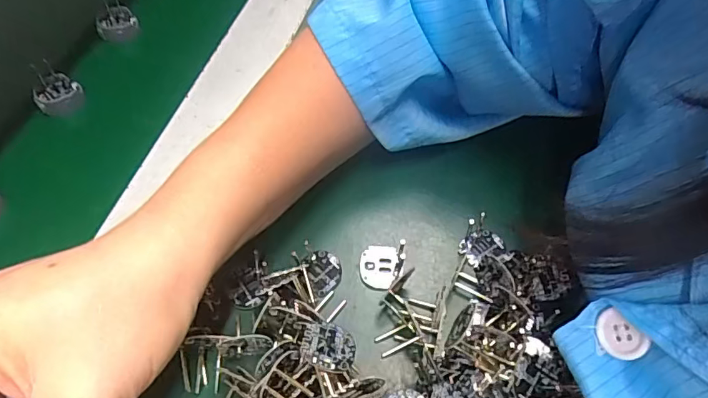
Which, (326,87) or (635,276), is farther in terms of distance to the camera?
(326,87)

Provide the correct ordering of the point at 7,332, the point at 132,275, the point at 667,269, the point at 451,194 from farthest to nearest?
the point at 451,194, the point at 667,269, the point at 132,275, the point at 7,332

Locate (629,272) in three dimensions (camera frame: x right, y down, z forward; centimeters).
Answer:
(11.1, 3.0, 19.8)

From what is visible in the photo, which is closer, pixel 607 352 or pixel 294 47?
pixel 607 352

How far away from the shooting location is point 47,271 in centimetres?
15.2

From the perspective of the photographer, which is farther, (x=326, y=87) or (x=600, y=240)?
(x=326, y=87)

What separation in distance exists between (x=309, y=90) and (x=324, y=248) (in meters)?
0.084

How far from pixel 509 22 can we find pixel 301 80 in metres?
0.100

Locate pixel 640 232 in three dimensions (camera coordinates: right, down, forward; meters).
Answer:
(0.114, 0.013, 0.195)

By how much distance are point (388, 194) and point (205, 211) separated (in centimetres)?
12.6

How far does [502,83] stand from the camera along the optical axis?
0.249 m

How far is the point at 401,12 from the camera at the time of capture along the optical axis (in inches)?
9.20

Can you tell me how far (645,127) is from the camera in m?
0.193

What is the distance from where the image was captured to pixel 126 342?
0.151 metres

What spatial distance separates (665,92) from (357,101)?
5.11 inches

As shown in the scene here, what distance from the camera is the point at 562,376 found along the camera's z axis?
0.730 ft

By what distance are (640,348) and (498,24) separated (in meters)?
0.149

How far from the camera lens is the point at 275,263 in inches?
10.47

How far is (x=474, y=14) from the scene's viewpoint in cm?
22.7

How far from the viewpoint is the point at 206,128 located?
311 mm

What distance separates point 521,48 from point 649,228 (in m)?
0.100

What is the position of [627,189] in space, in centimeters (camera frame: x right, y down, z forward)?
(11.3, -0.4, 20.3)

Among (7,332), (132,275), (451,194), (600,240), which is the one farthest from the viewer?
(451,194)
